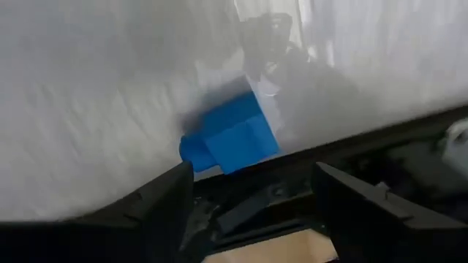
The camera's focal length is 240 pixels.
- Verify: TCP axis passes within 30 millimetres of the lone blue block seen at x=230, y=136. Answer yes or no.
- yes
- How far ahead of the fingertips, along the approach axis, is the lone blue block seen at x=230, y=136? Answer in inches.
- 1.2 inches
